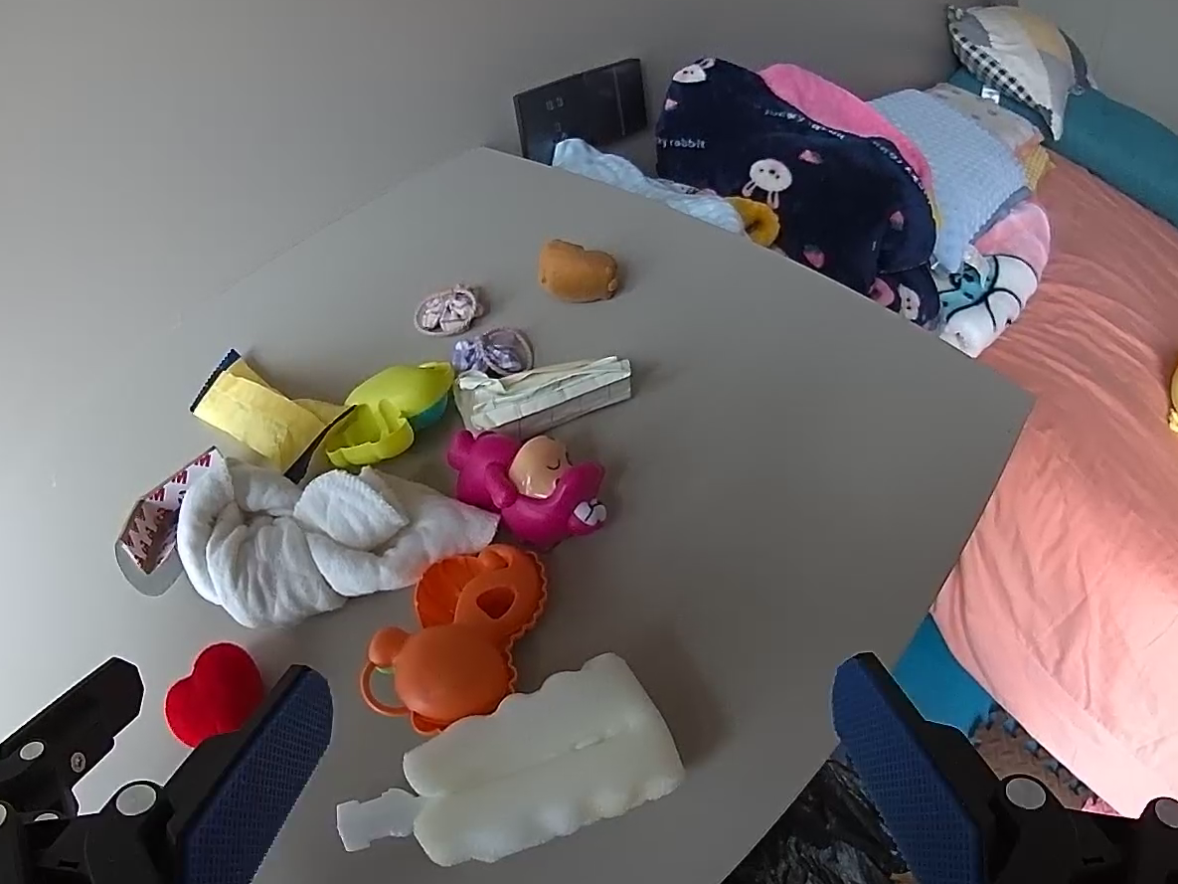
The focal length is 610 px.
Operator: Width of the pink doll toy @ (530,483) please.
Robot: Approximately 3.7 cm.
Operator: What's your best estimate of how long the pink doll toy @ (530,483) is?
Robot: Around 7.0 cm long.
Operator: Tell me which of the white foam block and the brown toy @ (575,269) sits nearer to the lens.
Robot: That's the white foam block.
